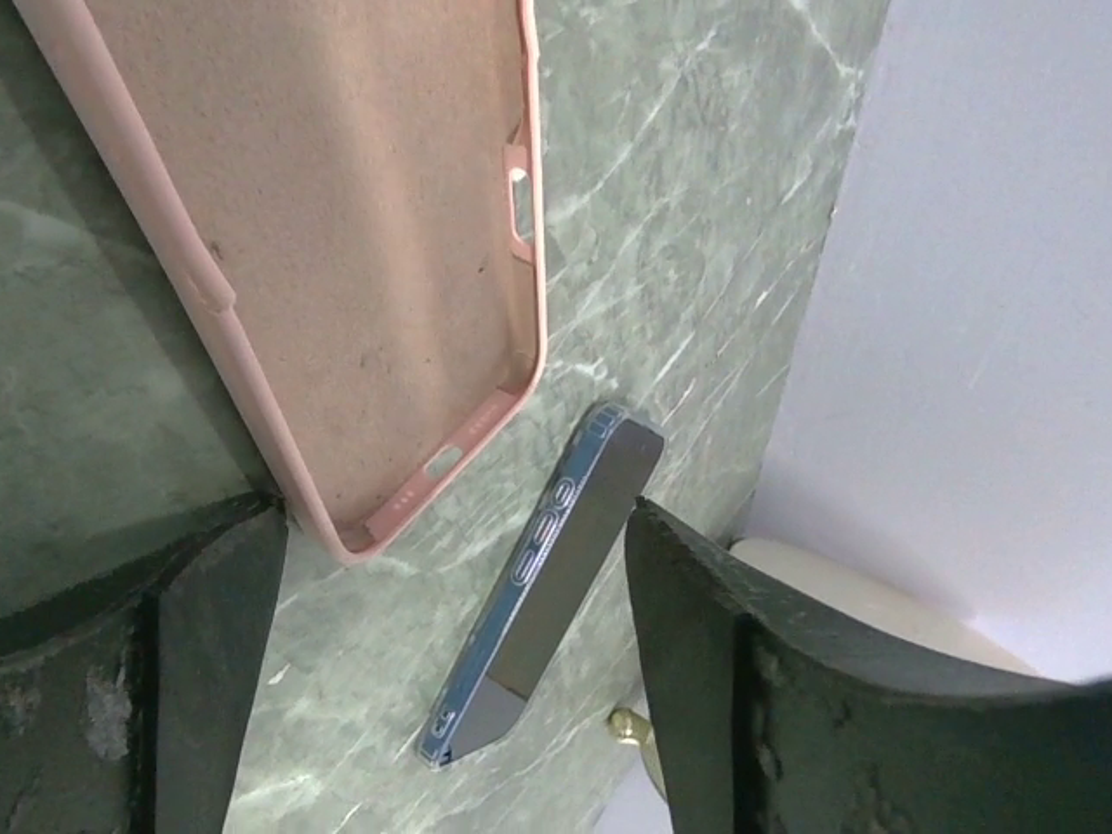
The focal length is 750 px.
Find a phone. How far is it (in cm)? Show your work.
Position in the image: (615, 447)
Edge pixels: (444, 766), (633, 416)
Apparent size = sqrt((633 - 444)^2 + (766 - 416)^2) = 398 px
True size: about 14.8 cm
Depth = focal length * true size / apparent size = 750 * 14.8 / 398 = 27.9 cm
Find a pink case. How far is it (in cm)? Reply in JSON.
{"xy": [313, 129], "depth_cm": 11.5}
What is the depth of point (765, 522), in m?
0.66
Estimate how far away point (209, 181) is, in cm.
10.4
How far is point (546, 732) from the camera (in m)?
0.42
